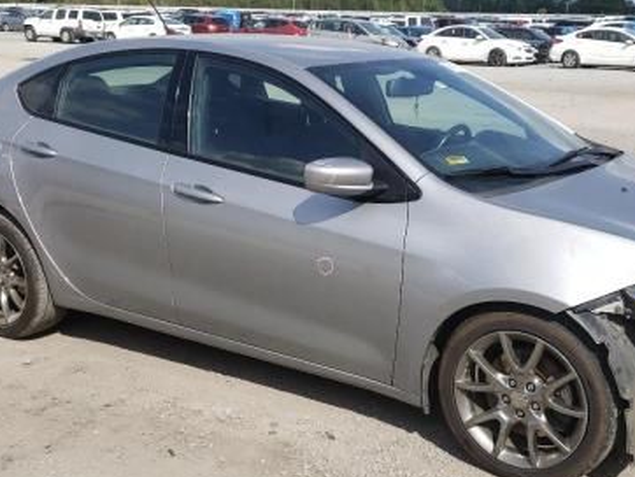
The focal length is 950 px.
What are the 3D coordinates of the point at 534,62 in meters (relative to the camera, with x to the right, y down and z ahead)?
(8.53, -6.95, 37.17)

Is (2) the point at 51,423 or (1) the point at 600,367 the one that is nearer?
(1) the point at 600,367

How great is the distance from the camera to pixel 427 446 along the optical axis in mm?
4027

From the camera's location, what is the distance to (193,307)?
448 cm

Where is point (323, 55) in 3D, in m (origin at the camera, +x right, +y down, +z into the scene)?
(0.03, -0.87, 4.58)

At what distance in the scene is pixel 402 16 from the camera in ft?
235

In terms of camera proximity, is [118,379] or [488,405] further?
[118,379]

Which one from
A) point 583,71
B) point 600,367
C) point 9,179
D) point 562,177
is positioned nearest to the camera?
point 600,367

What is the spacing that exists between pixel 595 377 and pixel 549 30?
4821cm

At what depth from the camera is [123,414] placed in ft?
14.6

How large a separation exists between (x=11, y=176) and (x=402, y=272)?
2.36 m

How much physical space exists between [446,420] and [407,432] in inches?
12.8

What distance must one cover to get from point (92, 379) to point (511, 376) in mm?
2232

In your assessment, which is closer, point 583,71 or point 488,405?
point 488,405

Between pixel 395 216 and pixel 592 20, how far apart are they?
6652cm

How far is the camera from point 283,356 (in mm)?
4274

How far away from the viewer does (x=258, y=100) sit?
434cm

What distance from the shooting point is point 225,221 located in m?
4.24

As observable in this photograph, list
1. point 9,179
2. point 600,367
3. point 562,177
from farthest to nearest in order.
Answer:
point 9,179 > point 562,177 > point 600,367

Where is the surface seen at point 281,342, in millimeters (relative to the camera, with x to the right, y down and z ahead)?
(-157, 462, 4230)

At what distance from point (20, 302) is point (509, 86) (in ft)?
74.3

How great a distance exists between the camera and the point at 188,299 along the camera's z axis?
4.48 m

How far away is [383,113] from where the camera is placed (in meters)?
4.16
